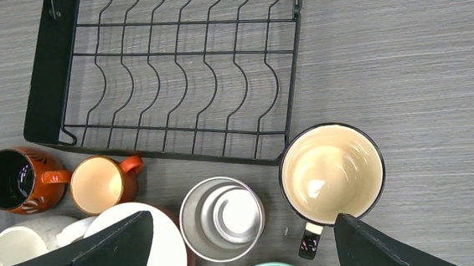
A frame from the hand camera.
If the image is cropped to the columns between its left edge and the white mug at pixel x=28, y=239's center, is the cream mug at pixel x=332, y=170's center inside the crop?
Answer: no
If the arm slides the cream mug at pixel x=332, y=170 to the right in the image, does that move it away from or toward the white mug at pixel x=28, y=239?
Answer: away from
